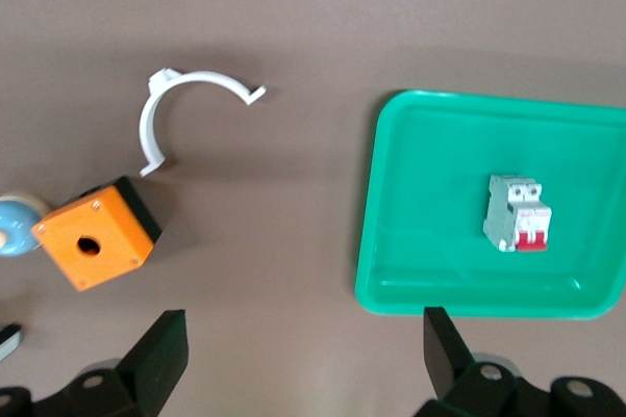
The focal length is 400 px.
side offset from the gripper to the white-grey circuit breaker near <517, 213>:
Right: 19.8 centimeters.
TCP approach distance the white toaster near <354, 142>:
No white toaster in view.
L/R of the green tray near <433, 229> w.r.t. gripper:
Right.
